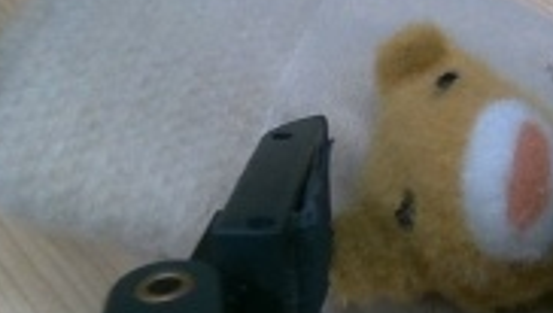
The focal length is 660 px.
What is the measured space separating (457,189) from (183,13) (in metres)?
0.066

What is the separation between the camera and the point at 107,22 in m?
0.132

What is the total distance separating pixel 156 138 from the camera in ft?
0.401

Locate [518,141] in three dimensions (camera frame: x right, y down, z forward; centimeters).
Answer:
(3.6, -0.2, 9.4)

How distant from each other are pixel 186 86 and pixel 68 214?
30 millimetres

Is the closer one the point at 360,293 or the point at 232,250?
the point at 232,250

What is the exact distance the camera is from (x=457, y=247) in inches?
3.73

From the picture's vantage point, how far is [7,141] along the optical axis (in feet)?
0.410

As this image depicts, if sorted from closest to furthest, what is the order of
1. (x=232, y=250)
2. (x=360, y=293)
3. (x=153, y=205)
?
(x=232, y=250) → (x=360, y=293) → (x=153, y=205)

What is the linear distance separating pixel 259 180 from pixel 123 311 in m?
0.023

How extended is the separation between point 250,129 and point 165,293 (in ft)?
0.157

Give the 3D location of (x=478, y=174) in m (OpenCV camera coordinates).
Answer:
(0.030, 0.003, 0.094)

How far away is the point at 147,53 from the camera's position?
5.04 inches

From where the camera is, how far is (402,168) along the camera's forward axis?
9.7 centimetres

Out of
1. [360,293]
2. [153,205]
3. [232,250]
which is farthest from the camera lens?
[153,205]

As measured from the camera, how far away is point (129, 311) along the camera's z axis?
0.065 m

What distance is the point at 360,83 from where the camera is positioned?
11.9 centimetres

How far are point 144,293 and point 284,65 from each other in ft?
0.220

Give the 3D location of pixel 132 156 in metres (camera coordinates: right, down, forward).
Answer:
(-0.024, 0.000, 0.122)

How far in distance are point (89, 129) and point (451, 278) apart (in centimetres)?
6.8

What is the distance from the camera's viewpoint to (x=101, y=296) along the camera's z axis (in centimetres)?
15.9

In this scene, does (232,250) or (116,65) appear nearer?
(232,250)
